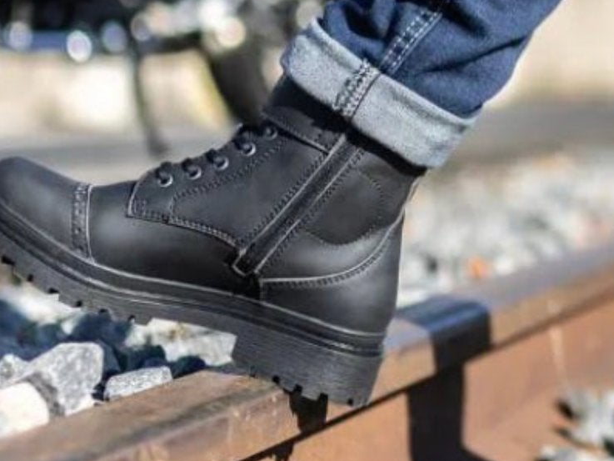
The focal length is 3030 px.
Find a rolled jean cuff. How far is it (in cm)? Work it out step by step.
Position in the image: (372, 101)
Edge pixels: (289, 46), (451, 152)
Apparent size = sqrt((451 - 289)^2 + (152 - 46)^2) = 194 px
Actual size ≈ 12.3 cm
Distance from the camera = focal length * actual size / apparent size = 3030 * 12.3 / 194 = 192.1 cm
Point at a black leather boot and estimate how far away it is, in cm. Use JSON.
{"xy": [227, 244], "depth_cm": 195.8}
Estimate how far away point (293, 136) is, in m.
1.958
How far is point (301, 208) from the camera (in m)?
1.951
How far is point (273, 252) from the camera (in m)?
1.949
